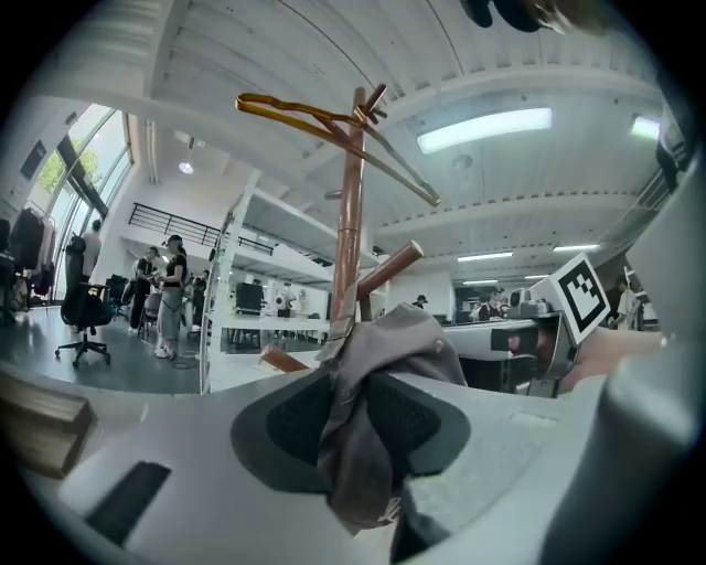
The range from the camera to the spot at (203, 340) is 3 ft.
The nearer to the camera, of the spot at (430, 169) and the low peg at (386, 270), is the low peg at (386, 270).
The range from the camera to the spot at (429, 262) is 14 ft.
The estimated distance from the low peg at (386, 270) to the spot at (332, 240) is 5 ft.
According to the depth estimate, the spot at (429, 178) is 6 ft from the camera.
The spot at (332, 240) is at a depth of 5 ft.
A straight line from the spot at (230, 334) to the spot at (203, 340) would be 7 ft long.
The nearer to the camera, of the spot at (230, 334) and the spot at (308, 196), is the spot at (308, 196).
